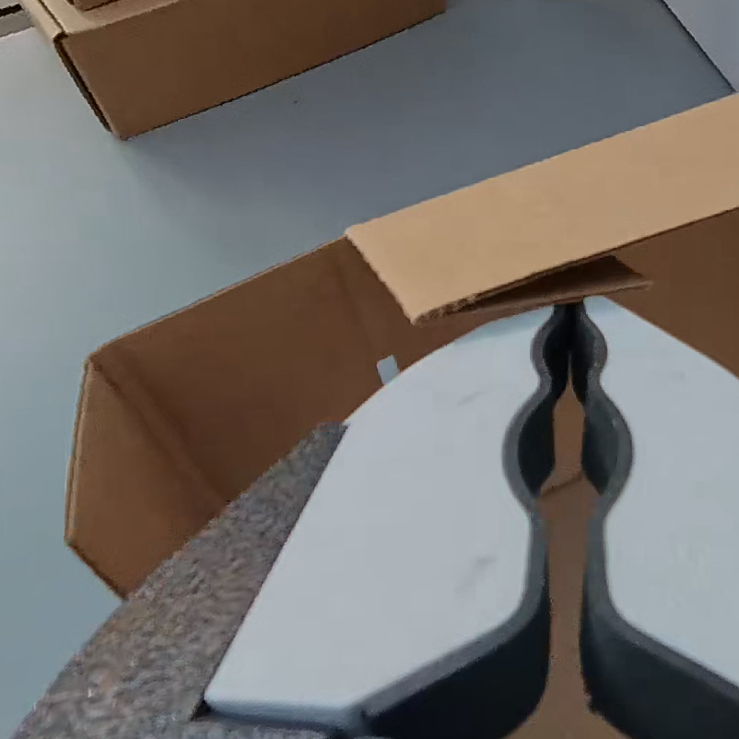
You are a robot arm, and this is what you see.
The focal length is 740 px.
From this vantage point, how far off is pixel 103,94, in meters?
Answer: 0.307 m
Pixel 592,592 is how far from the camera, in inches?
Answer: 2.8 in
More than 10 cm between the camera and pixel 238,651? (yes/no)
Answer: No
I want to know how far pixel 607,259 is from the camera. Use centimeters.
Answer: 12.8 cm
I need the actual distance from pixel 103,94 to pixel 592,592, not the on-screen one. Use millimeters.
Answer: 289 mm
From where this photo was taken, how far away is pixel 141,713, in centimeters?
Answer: 7.0 cm
